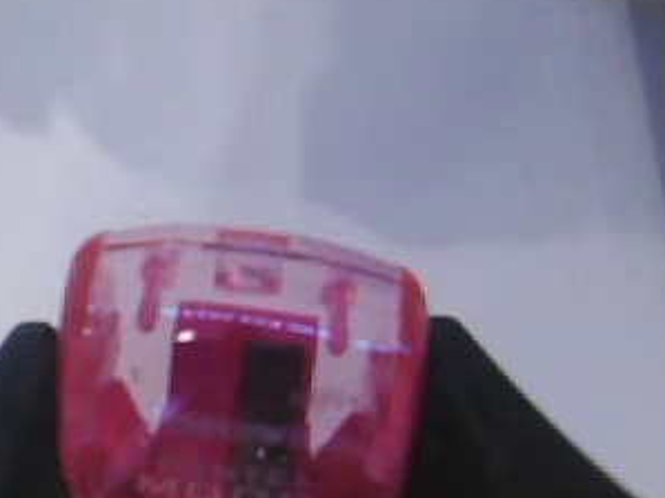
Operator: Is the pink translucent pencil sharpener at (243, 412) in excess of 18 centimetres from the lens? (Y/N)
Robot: N
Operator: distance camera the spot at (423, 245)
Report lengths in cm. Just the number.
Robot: 17.3
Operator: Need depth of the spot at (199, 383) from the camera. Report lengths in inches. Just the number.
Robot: 4.2
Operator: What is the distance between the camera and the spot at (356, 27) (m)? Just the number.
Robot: 0.154
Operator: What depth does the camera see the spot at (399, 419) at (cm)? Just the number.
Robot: 10.7
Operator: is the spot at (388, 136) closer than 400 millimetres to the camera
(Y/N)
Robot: Y
